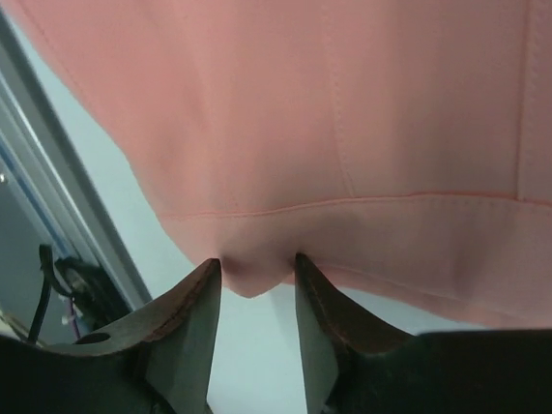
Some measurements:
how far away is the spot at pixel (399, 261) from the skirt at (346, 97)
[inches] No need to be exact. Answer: 2 in
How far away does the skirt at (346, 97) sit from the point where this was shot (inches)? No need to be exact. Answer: 4 in
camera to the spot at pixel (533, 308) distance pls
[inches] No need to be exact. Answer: 4 in
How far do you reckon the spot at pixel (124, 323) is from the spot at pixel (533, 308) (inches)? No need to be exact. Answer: 4 in
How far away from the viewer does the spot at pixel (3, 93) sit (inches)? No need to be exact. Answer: 9 in
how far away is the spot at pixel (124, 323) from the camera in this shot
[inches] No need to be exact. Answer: 3 in
